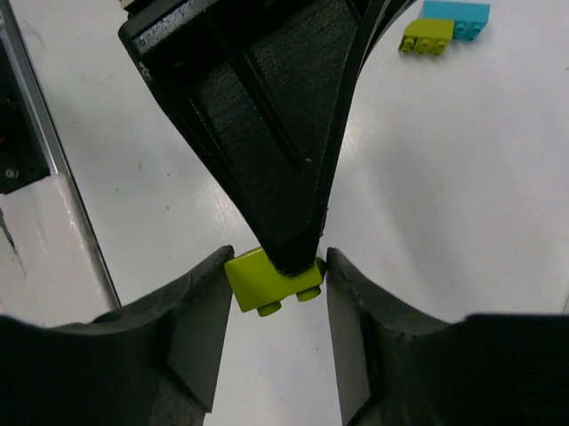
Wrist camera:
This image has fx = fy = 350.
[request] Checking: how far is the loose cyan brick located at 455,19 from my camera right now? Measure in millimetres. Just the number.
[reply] 342
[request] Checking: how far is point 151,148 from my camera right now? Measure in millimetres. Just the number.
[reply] 409
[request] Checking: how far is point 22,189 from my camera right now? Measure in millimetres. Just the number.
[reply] 422
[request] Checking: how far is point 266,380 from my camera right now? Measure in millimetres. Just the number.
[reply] 381
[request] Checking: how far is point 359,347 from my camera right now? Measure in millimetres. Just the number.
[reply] 74
